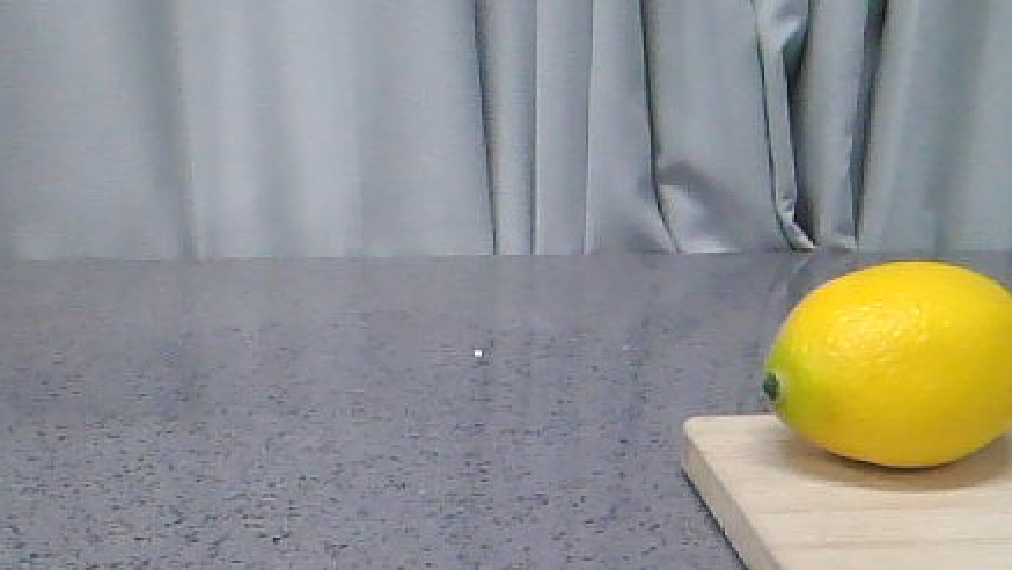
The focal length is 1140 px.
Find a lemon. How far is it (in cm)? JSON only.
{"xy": [904, 362], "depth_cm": 34.3}
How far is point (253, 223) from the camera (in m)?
0.749
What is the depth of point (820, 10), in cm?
68.7
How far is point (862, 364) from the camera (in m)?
0.347
